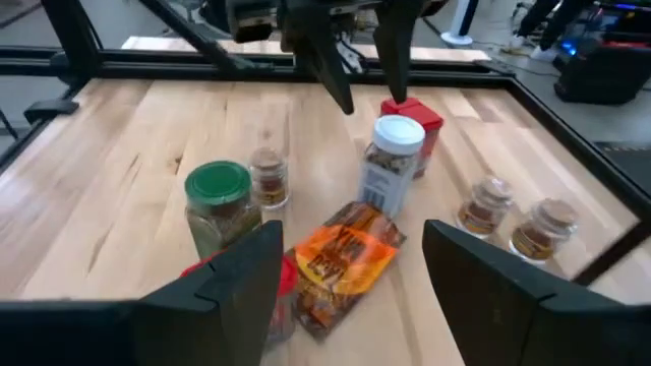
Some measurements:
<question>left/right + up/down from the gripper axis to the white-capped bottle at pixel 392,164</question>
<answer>0.049 m right; 0.034 m down</answer>
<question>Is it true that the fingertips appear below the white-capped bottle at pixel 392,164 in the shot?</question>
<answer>yes</answer>
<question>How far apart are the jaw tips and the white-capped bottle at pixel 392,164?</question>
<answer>0.194 m</answer>
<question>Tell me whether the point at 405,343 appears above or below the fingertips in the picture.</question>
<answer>below</answer>
